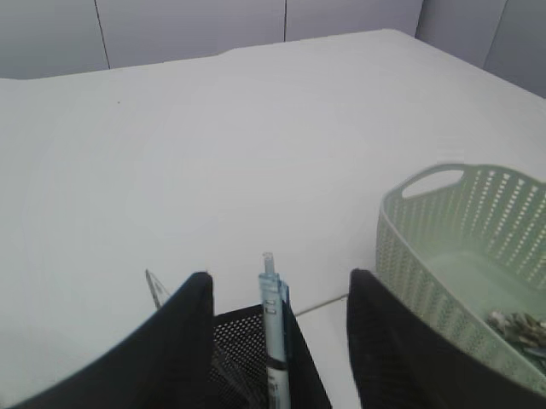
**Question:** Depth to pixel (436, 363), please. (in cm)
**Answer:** approx. 7.3 cm

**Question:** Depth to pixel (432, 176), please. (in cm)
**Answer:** approx. 51.1 cm

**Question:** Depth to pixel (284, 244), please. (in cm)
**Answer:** approx. 41.3 cm

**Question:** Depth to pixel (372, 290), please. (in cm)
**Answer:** approx. 10.2 cm

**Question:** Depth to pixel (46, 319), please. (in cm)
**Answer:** approx. 34.0 cm

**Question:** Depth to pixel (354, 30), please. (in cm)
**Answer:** approx. 104.1 cm

